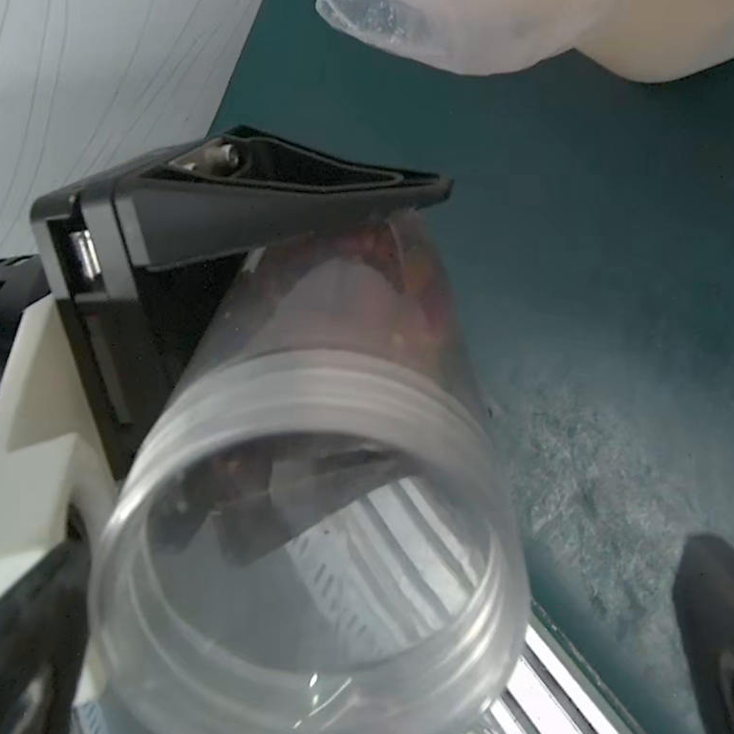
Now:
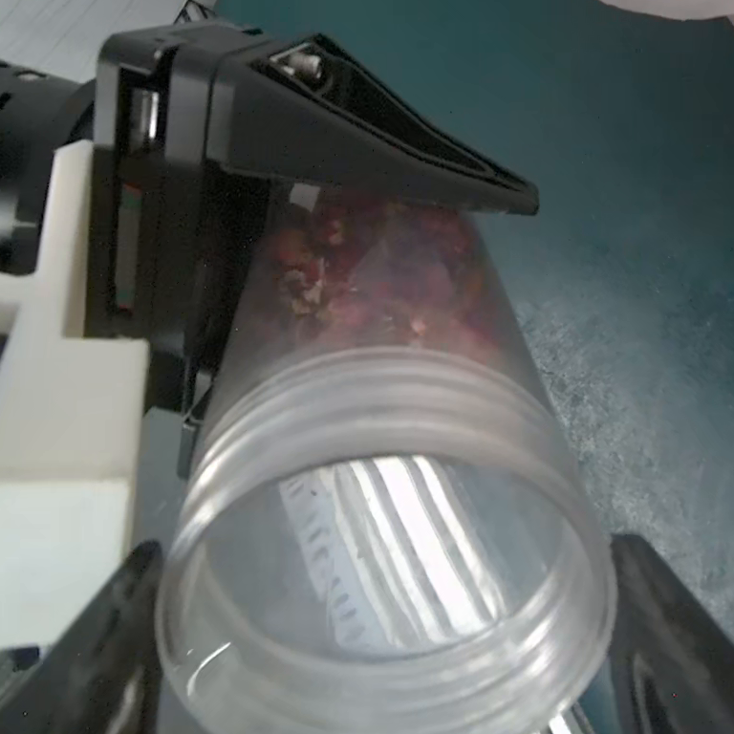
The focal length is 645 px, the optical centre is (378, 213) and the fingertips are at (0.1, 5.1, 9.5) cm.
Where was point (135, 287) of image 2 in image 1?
[125, 400]
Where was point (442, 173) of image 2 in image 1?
[347, 196]
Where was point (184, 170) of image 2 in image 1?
[122, 284]
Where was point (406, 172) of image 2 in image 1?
[314, 208]
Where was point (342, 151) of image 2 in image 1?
[253, 213]
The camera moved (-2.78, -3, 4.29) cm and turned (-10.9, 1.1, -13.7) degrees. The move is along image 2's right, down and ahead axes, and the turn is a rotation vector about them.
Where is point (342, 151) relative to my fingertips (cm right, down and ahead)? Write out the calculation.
Match in image 1: (253, 213)
Lens distortion: small
Corrected for the turn = (253, 213) rotated by (10.9, -1.1, 13.7) degrees = (256, 57)
Parallax in y = 57 - 151 = -94 px
Pixels from centre = 57 - 213 = -156 px
Depth = (focal length · move down - pixels from centre · move ahead) / parallax = (645 · (-3) - (-156) · 4.29) / (-94) = (-1935 - (-669.24)) / (-94) = -1265.76 / (-94) = 13.5 cm
Right of the camera = (x - centre x) · depth / focal length = (342 - 378) · 13.5 / 645 = -0.8 cm
Down from the camera = (y - centre y) · depth / focal length = (151 - 213) · 13.5 / 645 = -1.3 cm
Offset = (right, down, depth) - fingertips = (-0.8, -1.3, 13.5) - (0.1, 5.1, 9.5) = (-0.9, -6.4, 4.0) cm
Between the fingers? no
